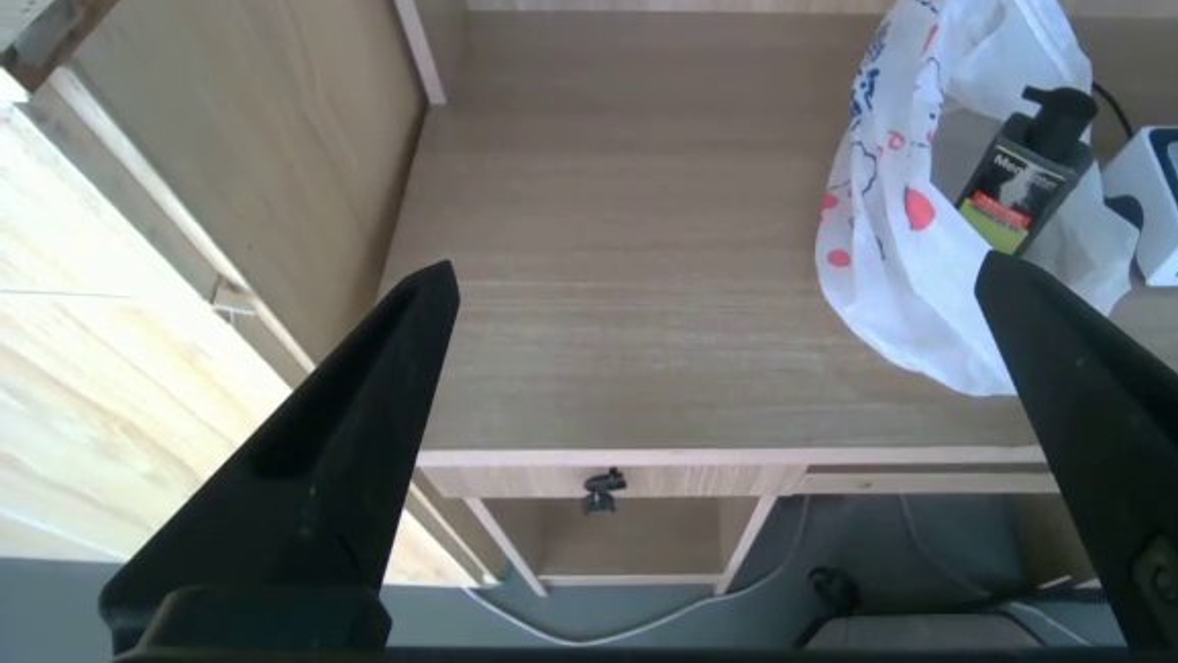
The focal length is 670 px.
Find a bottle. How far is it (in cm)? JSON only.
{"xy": [1034, 164], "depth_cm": 43.1}
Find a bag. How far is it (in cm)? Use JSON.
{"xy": [922, 243], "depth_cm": 40.3}
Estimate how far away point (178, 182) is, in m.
0.303
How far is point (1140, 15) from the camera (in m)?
0.657
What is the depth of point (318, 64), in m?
0.413
